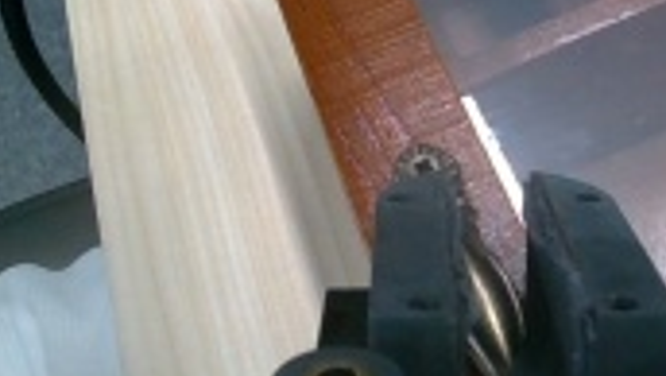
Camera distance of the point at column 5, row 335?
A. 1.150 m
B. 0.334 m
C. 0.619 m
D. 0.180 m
B
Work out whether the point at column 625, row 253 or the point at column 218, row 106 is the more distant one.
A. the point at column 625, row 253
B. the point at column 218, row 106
B
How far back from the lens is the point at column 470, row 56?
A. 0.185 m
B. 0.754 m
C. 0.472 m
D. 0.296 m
A
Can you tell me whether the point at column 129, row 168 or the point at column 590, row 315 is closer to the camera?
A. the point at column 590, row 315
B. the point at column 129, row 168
A
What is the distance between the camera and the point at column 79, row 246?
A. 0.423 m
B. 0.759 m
A
